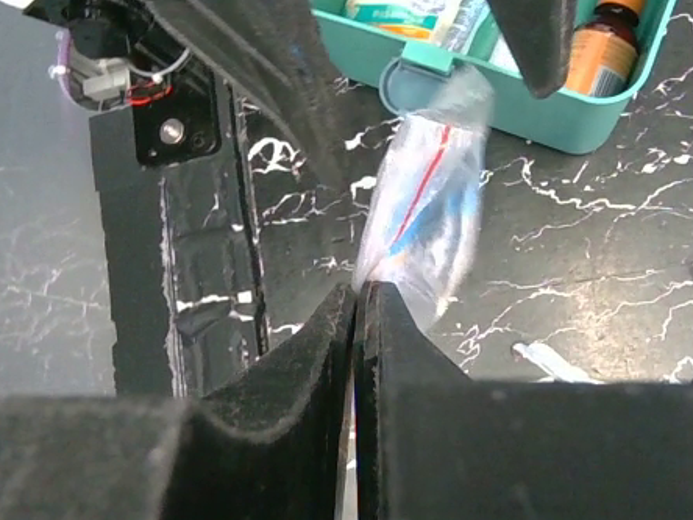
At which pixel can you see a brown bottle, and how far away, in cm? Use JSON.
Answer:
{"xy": [603, 36], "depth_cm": 36.4}

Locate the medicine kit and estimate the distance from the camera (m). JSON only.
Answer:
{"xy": [579, 119], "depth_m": 0.322}

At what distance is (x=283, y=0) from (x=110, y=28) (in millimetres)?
303

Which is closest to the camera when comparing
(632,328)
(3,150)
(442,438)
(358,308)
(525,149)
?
(442,438)

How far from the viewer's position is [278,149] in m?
0.47

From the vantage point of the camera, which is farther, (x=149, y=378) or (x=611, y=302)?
(x=149, y=378)

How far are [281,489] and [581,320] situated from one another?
377 millimetres

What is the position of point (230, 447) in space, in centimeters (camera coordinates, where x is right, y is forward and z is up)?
(-0.8, 4.5, -1.3)

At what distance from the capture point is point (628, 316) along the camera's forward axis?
0.39 meters

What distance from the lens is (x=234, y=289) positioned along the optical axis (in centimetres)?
46.9

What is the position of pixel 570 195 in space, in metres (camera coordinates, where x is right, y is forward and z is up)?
(0.152, 0.405, 0.043)

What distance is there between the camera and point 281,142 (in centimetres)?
46.6

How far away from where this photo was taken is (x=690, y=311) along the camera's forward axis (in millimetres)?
379

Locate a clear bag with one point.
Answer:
(423,192)

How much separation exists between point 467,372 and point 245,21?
311mm

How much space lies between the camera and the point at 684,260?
1.254 ft

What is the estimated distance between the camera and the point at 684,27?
39.3 centimetres

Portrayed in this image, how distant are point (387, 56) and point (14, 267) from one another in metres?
0.36

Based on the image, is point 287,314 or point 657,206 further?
point 287,314

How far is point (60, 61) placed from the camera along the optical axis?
53.2 centimetres
